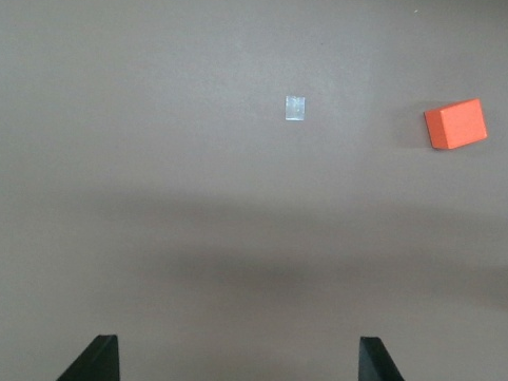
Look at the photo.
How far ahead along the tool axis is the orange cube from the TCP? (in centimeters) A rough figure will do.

About 33 cm

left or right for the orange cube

Right

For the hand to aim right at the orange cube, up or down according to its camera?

Up

